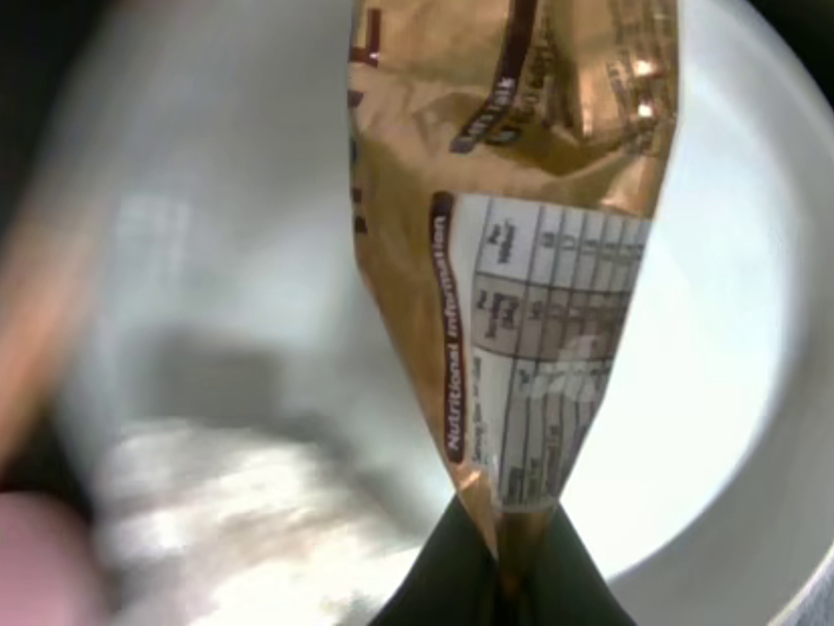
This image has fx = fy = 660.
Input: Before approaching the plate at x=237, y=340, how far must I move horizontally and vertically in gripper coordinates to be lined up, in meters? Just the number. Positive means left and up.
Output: (0.072, -0.021)
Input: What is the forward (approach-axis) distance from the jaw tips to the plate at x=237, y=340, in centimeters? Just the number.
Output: 7.8
